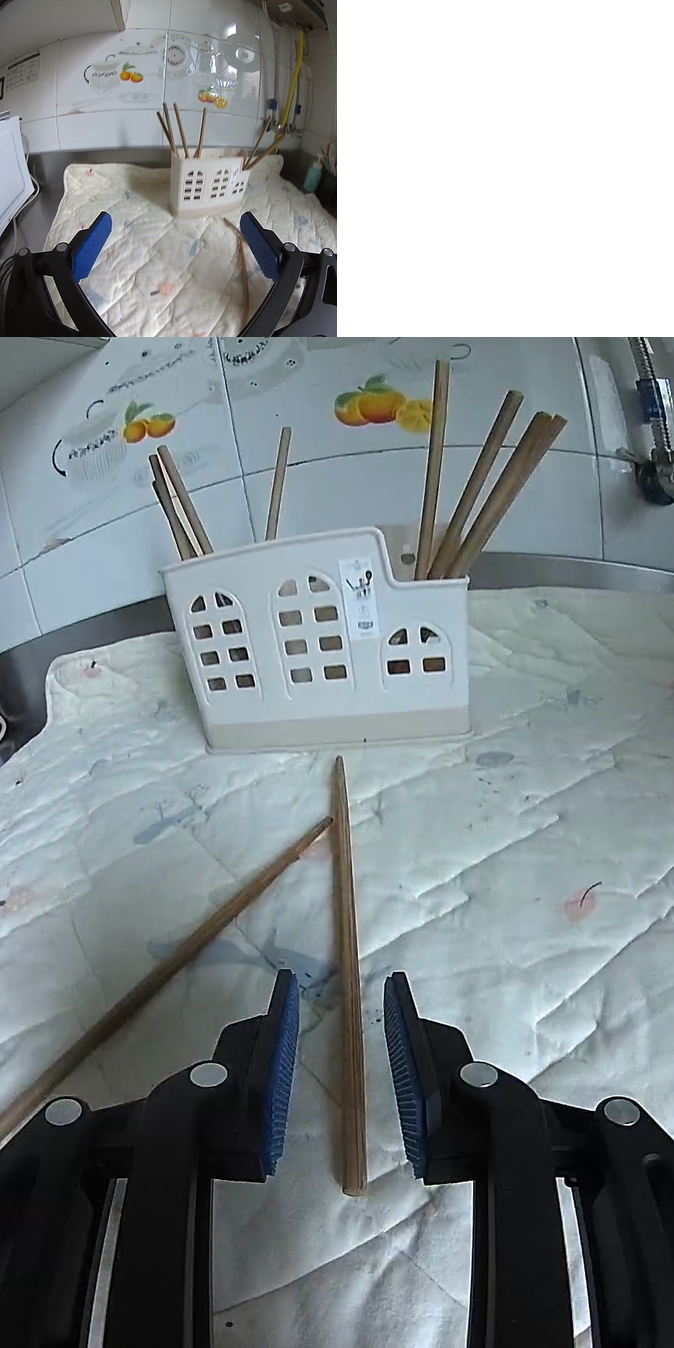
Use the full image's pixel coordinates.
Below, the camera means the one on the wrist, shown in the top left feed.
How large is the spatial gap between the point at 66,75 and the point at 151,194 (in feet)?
1.416

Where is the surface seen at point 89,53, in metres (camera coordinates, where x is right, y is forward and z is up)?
(-0.227, 0.321, 0.321)

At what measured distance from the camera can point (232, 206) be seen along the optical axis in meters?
0.376

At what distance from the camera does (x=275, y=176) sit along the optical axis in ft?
1.778

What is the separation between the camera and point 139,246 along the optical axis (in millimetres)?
268

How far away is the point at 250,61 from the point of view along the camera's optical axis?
0.396 metres

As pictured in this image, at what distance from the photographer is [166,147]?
0.464 metres

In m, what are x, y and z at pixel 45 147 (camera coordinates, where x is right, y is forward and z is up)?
(-0.402, 0.404, 0.066)

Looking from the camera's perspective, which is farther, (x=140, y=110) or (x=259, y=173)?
(x=259, y=173)

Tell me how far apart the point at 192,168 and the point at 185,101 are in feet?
0.757

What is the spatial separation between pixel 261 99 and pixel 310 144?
347 millimetres

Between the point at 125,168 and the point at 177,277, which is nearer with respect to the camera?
the point at 177,277

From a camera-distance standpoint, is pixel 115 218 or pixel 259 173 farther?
pixel 259 173

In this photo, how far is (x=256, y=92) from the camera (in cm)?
44.5

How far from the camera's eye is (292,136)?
496 millimetres

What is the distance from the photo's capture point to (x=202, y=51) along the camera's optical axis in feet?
1.215

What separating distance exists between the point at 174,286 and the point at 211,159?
0.776 ft
